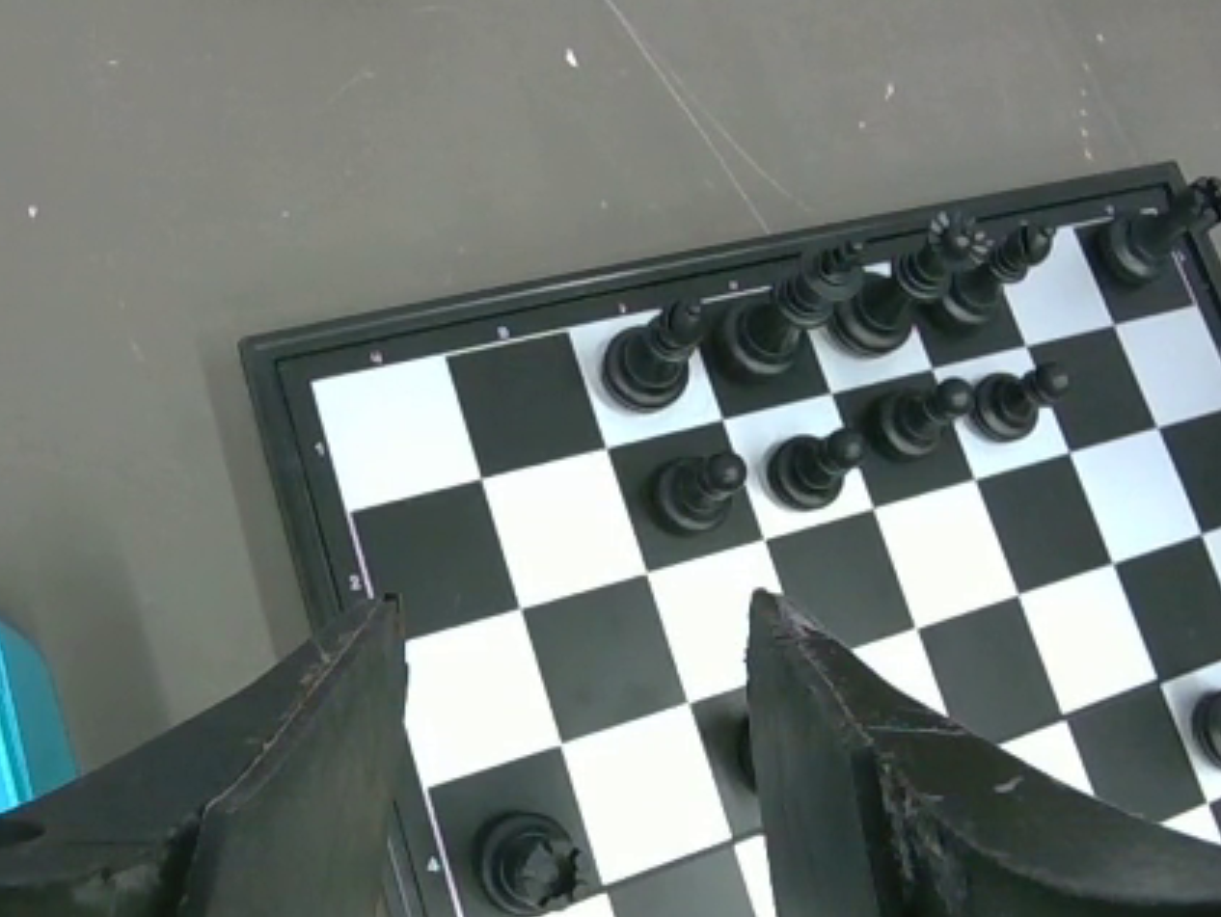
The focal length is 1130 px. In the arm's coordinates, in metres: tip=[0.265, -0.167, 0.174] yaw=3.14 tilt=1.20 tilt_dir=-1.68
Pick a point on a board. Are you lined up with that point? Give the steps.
Board: at (565, 533)
Spot straight below the gripper: (434, 727)
Error right in the picture ~ 0.032 m
Error up in the picture ~ 0.050 m
Picture right, in the arm's axes = (cos(yaw), sin(yaw)) = (cos(3.14), sin(3.14)) = (-1.000, 0.002)
Picture up, in the arm's axes = (-sin(yaw), cos(yaw)) = (-0.002, -1.000)
Move = error right * picture right + error up * picture up = 0.032 * (-1.000, 0.002) + 0.050 * (-0.002, -1.000) = (-0.032, -0.050) m
New position = tip + move = (0.265, -0.167) + (-0.032, -0.050) = (0.233, -0.217) m
Distance to move = sqrt((-0.032)**2 + (-0.050)**2) = 0.059 m
Lined up (within 0.02 m)? 0.059 >= 0.02, so no
